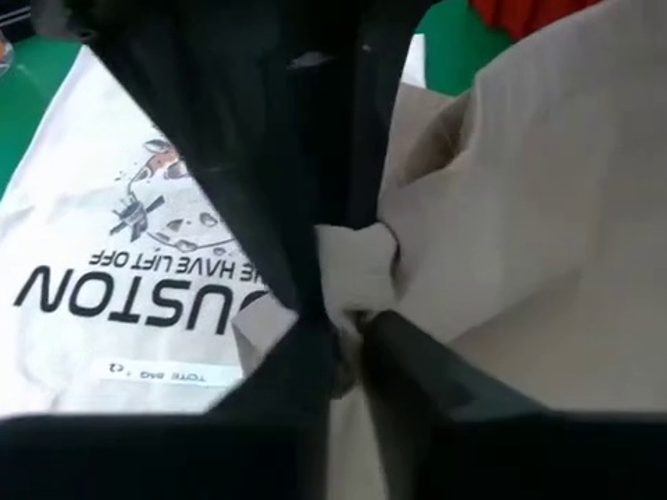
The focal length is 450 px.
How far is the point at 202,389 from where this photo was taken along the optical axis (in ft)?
0.83

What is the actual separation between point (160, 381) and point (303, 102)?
0.22 meters

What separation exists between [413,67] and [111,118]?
259 mm

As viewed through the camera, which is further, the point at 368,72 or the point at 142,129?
the point at 142,129

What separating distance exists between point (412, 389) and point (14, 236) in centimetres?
35.0

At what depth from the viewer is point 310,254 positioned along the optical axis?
0.331 feet

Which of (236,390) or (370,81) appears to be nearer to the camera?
(236,390)

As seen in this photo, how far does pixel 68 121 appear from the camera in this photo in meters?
0.37

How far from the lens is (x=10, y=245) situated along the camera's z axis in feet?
1.02

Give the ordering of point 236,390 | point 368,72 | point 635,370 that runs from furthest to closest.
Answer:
point 635,370 > point 368,72 > point 236,390

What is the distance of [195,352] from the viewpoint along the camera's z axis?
10.49 inches

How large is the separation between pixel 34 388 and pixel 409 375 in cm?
27.6

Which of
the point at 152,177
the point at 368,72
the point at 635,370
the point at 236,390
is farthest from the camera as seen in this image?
the point at 152,177

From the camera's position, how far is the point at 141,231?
12.34 inches

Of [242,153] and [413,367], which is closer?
[413,367]

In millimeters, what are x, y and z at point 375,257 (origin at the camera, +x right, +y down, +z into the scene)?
(10, 2, 106)

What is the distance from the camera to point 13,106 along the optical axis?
0.39m

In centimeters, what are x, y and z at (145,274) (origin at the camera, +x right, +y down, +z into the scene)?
(-12.8, 1.7, 29.5)

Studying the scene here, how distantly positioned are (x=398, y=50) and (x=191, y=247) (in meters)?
0.24

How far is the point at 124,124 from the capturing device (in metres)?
0.37

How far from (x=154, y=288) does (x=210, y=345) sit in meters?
0.06

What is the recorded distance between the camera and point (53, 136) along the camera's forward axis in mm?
364

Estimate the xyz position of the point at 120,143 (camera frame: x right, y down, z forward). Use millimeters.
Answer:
(-177, -88, 358)
